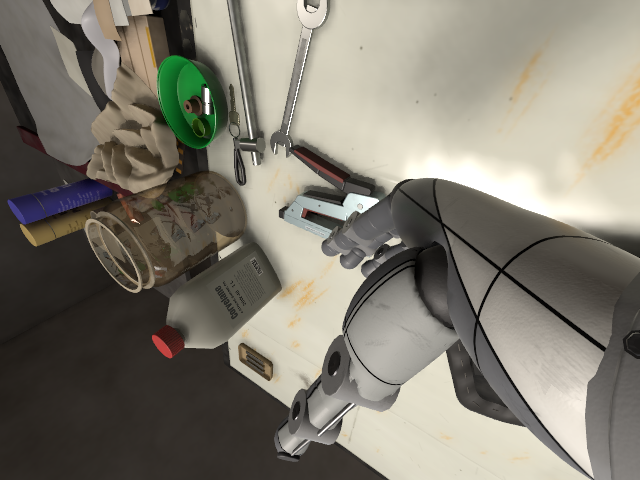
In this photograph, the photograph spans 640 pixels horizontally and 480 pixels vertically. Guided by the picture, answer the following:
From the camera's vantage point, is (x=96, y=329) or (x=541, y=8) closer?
(x=541, y=8)

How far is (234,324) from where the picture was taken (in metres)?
0.489

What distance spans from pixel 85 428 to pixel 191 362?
0.637 meters

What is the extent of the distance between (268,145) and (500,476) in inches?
26.68

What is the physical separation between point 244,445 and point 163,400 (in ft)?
1.989

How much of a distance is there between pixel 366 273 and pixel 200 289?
326 mm

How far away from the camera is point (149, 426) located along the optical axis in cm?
177.3

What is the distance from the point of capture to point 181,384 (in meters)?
1.993

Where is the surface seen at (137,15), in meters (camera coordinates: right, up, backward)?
(-0.276, 0.340, -0.448)

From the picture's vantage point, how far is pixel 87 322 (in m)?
2.296

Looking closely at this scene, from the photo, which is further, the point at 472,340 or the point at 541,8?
the point at 541,8

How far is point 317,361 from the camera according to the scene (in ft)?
2.126

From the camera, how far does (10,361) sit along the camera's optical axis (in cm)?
199.1

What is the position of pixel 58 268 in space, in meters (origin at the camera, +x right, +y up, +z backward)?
(-1.953, -0.213, -2.213)

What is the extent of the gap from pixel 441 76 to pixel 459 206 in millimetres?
271

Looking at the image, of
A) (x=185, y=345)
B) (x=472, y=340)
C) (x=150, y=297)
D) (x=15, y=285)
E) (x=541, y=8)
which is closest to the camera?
(x=472, y=340)

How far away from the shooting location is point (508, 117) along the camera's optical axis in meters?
0.284

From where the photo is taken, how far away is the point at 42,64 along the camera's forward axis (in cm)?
71.1

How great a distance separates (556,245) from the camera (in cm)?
6.1

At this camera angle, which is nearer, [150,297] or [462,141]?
[462,141]

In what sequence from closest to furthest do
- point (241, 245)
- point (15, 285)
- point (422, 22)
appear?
point (422, 22), point (241, 245), point (15, 285)

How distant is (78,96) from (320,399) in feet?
2.924

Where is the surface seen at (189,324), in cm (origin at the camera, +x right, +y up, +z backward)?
(-19.6, -12.7, -44.5)
